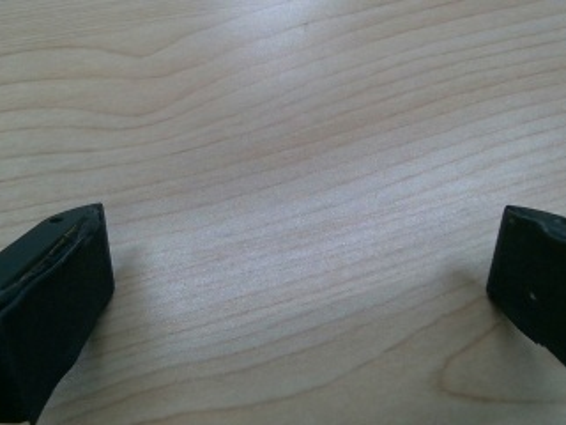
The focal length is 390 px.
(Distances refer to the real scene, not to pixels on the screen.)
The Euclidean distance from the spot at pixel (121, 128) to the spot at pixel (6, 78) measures 4.6 cm.
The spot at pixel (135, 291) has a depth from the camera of 9.4 cm.
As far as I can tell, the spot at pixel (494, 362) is 9.1 cm from the camera.
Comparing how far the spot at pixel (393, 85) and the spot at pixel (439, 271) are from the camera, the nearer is the spot at pixel (439, 271).
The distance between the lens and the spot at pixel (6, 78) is 11.9 cm.
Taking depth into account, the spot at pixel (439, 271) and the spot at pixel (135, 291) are 7.7 cm apart.
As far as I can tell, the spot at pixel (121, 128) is 11.3 cm from the camera.
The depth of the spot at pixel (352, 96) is 12.2 cm.
